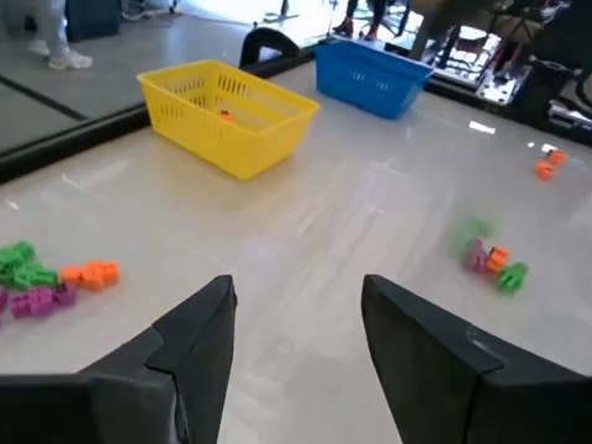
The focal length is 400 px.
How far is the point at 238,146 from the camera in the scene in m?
0.356

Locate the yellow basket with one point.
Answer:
[227,114]

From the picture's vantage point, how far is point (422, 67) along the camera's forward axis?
612 mm

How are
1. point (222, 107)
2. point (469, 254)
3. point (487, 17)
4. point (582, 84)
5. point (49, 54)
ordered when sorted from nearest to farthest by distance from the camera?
point (469, 254) → point (222, 107) → point (582, 84) → point (487, 17) → point (49, 54)

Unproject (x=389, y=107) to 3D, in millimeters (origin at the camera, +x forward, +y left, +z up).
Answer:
(570, -128, 159)

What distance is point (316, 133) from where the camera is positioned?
0.505 m

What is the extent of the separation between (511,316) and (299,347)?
18.1 centimetres

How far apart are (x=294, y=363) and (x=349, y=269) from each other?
103 mm

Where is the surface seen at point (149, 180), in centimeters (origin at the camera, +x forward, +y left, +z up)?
(35.1, 13.3, 3.7)

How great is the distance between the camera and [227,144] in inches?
14.23

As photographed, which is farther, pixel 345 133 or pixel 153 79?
pixel 345 133

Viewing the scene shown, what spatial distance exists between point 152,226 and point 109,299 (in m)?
0.078

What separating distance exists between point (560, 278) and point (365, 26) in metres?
3.656

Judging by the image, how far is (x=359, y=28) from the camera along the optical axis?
3582 mm

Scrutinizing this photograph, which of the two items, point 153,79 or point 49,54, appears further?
point 49,54

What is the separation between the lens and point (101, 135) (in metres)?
0.375

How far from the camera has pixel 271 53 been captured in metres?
0.666

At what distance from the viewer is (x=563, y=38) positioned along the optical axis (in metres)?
0.585
